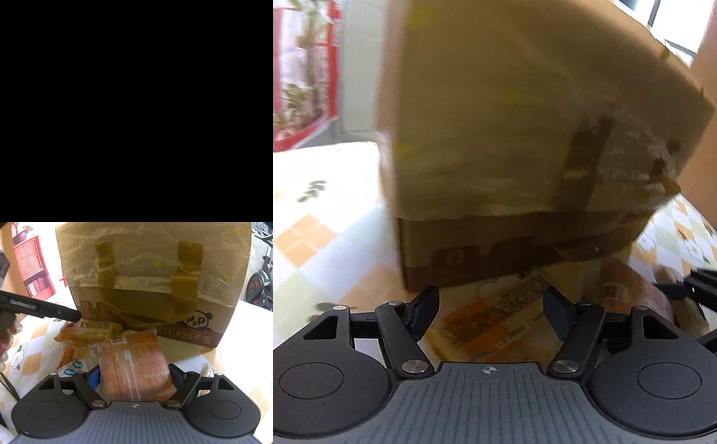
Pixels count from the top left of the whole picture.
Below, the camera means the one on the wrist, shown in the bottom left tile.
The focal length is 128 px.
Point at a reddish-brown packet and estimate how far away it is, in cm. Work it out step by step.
Pixel: (135, 367)
Opposite edges: (100, 370), (167, 364)
Apparent span = √((167 − 100)² + (370 − 364)²) = 67 px
True span ≈ 7.1 cm
Distance = focal length × true span ÷ apparent span = 128 × 7.1 ÷ 67 = 13.6 cm
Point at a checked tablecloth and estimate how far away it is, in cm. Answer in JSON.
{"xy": [34, 345], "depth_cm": 22.5}
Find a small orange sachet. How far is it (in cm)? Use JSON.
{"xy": [67, 354], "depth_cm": 18.6}
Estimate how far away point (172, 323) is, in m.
0.179
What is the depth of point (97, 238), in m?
0.121
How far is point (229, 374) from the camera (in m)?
0.143
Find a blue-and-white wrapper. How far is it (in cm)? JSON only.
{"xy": [73, 367], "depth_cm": 14.4}
